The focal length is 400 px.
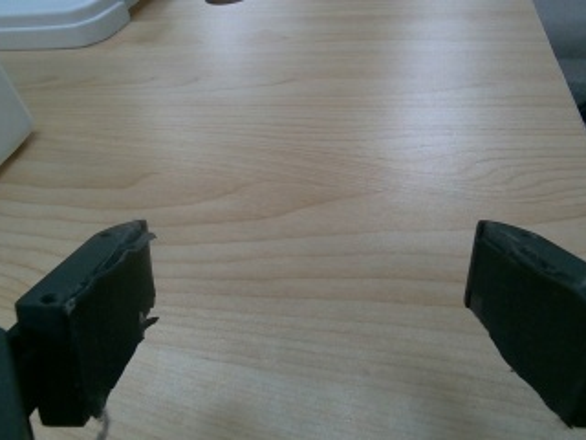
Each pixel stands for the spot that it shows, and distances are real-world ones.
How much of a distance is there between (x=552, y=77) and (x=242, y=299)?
0.21m

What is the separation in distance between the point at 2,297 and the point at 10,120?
0.11 m

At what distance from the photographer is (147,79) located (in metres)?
0.27

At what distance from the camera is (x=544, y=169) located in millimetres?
172

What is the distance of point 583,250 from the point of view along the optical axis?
142mm

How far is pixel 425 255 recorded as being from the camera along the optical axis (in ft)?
0.48

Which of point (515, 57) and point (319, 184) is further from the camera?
point (515, 57)

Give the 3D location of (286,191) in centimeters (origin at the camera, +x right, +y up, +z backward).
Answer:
(-0.3, 1.3, -17.7)

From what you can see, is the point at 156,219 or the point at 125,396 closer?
the point at 125,396

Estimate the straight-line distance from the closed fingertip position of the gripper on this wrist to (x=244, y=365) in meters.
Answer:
0.04

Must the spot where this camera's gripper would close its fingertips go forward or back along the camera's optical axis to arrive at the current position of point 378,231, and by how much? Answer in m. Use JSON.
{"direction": "forward", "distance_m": 0.044}

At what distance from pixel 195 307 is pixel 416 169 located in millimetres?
111

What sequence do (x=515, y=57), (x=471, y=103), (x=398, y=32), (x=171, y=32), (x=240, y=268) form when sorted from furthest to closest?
1. (x=171, y=32)
2. (x=398, y=32)
3. (x=515, y=57)
4. (x=471, y=103)
5. (x=240, y=268)

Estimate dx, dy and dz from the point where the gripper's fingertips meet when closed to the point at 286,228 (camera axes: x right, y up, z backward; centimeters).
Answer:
(-0.7, 0.3, -5.0)

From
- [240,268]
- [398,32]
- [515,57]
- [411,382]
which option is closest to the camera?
[411,382]

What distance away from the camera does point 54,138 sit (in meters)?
0.23

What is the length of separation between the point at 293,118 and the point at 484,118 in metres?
0.10

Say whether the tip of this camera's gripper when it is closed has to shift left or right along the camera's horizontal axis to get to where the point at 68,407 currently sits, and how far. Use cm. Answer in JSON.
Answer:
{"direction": "left", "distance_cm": 4.2}

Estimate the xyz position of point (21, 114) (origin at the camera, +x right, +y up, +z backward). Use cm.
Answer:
(-15.5, 6.0, -22.0)

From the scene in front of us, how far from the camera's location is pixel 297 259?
0.495 ft

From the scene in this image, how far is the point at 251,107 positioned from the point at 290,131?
0.118 ft

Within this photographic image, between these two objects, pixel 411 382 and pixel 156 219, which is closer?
pixel 411 382

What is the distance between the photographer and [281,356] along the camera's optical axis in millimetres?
125

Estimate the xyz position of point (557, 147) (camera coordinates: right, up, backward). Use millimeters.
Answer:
(118, 32, -181)

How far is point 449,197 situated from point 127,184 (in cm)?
14.9

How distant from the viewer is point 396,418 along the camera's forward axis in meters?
0.11

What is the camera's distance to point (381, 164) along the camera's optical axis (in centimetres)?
18.4
